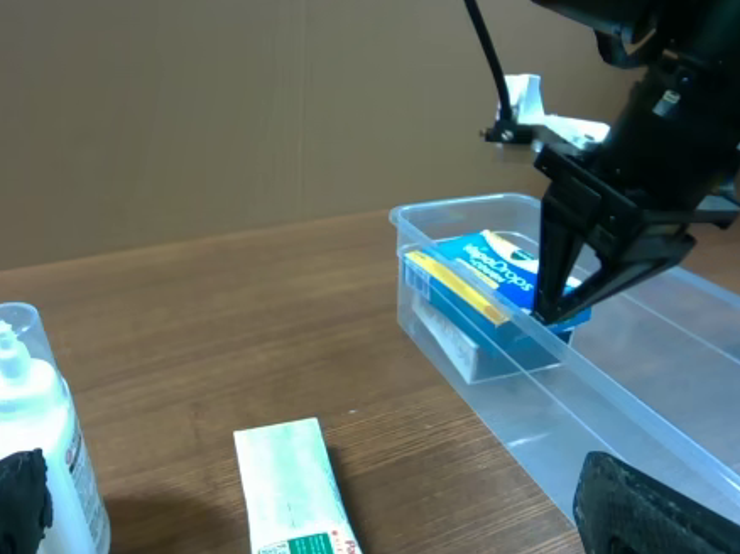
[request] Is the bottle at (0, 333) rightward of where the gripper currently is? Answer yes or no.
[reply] No
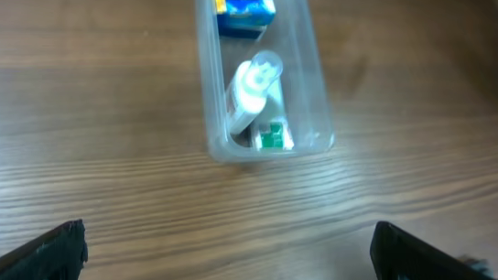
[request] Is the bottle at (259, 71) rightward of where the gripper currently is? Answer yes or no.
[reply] Yes
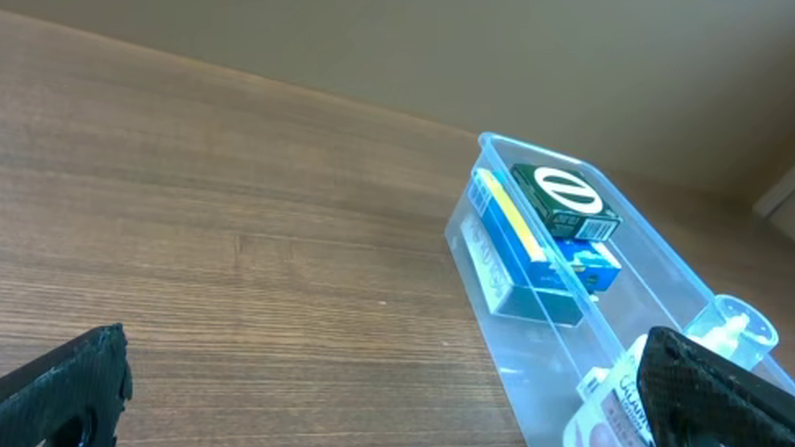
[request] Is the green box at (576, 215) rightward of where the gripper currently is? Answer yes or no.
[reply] Yes
